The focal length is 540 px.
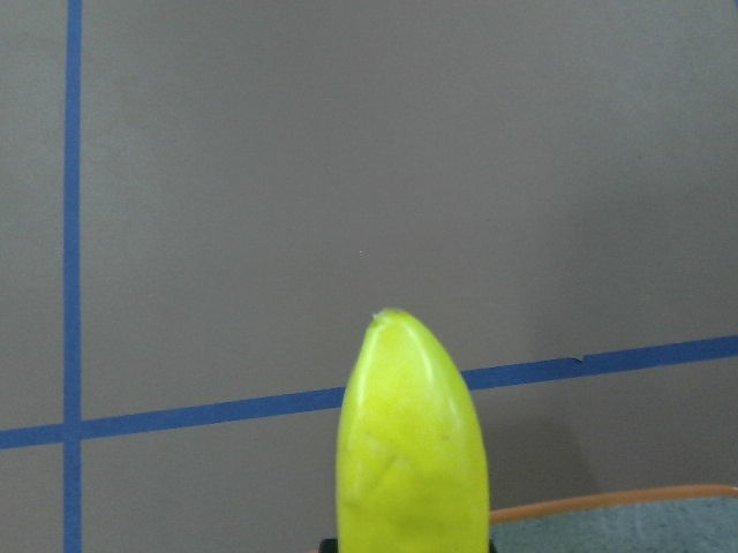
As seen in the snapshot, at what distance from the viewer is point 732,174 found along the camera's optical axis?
28.3 centimetres

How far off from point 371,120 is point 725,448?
25.0cm

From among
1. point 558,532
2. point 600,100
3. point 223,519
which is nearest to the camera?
point 558,532

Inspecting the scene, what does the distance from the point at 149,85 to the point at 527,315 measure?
26.8 cm

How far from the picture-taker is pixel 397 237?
296 millimetres

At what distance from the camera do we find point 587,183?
291 millimetres

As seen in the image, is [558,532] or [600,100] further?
[600,100]

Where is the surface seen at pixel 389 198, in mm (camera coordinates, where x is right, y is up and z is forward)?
(11, 45, 302)

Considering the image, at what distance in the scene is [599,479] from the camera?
10.14 inches

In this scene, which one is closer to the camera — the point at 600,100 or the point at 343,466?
the point at 343,466

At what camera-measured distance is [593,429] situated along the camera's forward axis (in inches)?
10.35

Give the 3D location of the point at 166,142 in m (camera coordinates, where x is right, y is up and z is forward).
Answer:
(-0.123, 0.083, 0.326)

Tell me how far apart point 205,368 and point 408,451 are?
7.61 inches

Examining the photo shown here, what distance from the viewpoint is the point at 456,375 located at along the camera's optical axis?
0.141m

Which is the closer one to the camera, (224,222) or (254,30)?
(224,222)

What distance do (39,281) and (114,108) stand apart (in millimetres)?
116

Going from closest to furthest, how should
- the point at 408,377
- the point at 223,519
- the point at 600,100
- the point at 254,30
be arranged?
the point at 408,377
the point at 223,519
the point at 600,100
the point at 254,30

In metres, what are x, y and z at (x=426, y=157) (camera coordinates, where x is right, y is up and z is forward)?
(0.032, 0.069, 0.305)

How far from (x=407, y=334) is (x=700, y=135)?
0.245m

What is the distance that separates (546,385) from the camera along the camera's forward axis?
270 mm

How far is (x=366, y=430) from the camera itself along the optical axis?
0.132 m

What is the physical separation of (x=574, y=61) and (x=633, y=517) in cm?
24.1

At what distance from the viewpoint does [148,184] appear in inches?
12.65
